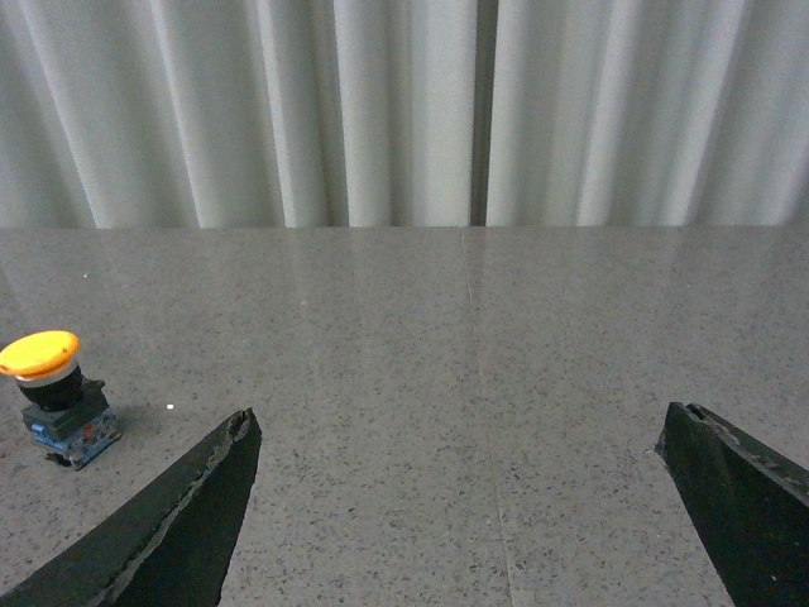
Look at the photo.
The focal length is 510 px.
**Question:** Sideways, where's the yellow button compared to the fingertips?
**Answer:** Left by 0.206 m

**Question:** If the end effector travels 0.06 m straight along where it's pointed, does it stop short of the yellow button?
**Answer:** Yes

